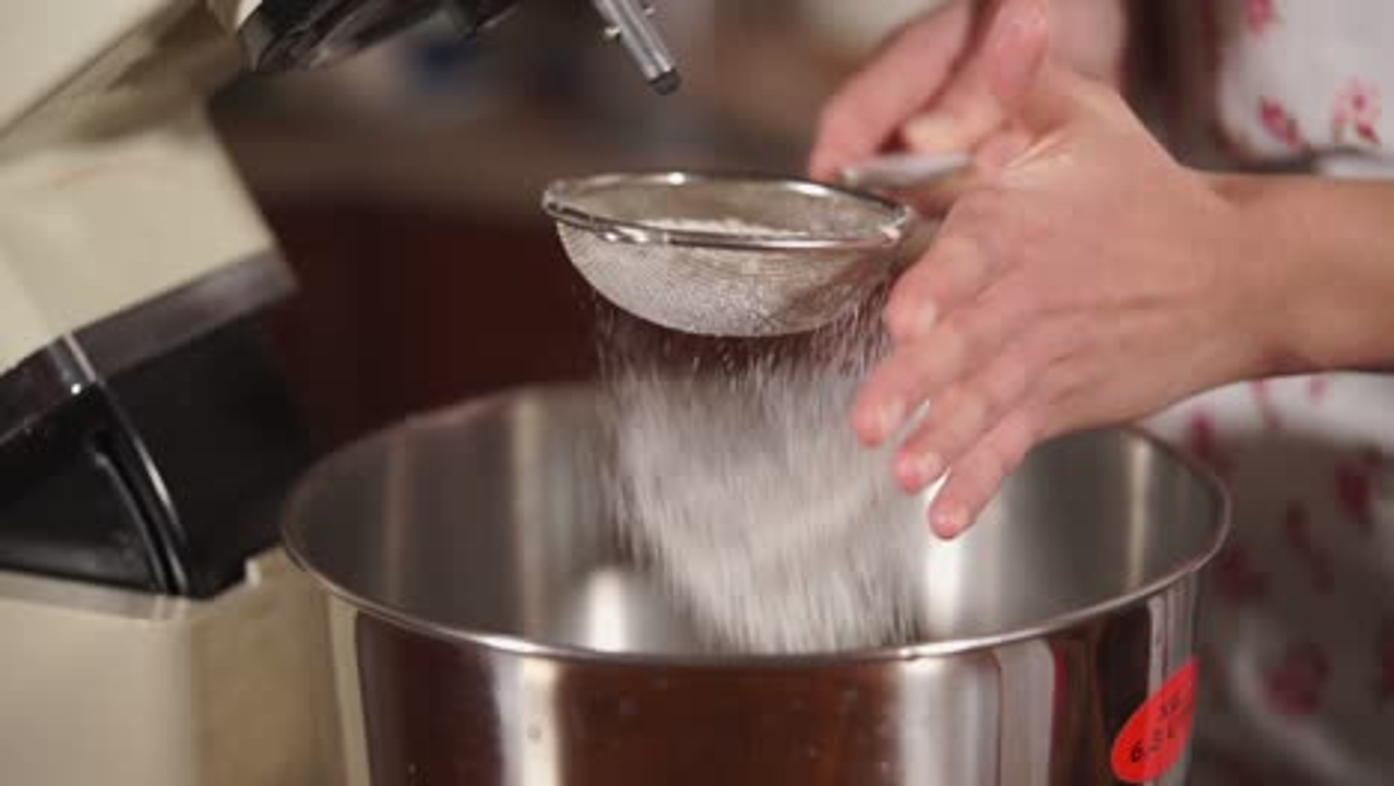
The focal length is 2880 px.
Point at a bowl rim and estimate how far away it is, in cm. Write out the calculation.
Position in the image: (737, 662)
Edge pixels: (290, 555), (1184, 582)
Apparent size = √((1184 - 290)² + (582 - 555)²) = 894 px
Physical size ≈ 22.1 cm
Depth = focal length × physical size / apparent size = 2880 × 22.1 / 894 = 71.2 cm
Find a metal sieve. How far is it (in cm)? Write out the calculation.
Position in the image: (728, 248)
Edge pixels: (561, 236), (895, 260)
Apparent size = √((895 - 561)² + (260 - 236)²) = 335 px
Physical size ≈ 9.5 cm
Depth = focal length × physical size / apparent size = 2880 × 9.5 / 335 = 81.7 cm
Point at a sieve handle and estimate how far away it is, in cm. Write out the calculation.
Position in the image: (904, 171)
Edge pixels: (841, 177), (972, 162)
Apparent size = √((972 - 841)² + (177 - 162)²) = 132 px
Physical size ≈ 4.3 cm
Depth = focal length × physical size / apparent size = 2880 × 4.3 / 132 = 93.8 cm
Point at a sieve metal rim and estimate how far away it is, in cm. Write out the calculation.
Position in the image: (719, 239)
Edge pixels: (543, 203), (909, 224)
Apparent size = √((909 - 543)² + (224 - 203)²) = 367 px
Physical size ≈ 10.5 cm
Depth = focal length × physical size / apparent size = 2880 × 10.5 / 367 = 82.4 cm
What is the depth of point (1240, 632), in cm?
102.9
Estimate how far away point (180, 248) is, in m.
0.889
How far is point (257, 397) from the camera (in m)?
0.907
